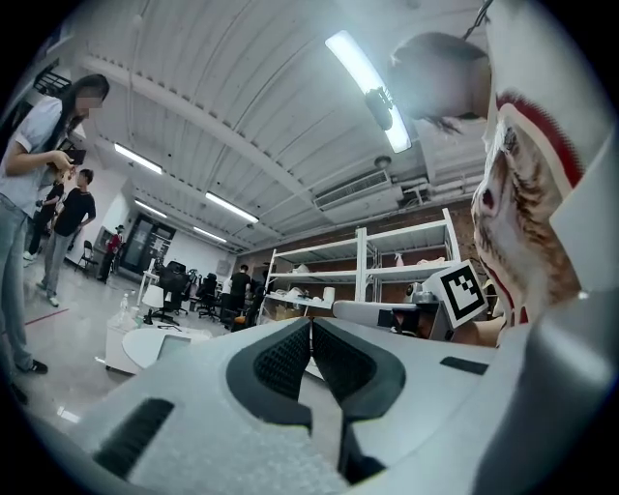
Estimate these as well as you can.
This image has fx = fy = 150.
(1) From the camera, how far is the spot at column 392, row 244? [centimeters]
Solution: 182.1 cm
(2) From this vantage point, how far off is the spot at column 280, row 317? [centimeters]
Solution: 226.7 cm
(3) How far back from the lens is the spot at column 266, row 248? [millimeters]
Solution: 5083 mm
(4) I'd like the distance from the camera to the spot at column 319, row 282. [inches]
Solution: 111.1 in
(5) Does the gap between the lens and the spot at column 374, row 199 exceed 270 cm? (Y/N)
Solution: N
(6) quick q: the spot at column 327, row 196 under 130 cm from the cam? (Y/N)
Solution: N
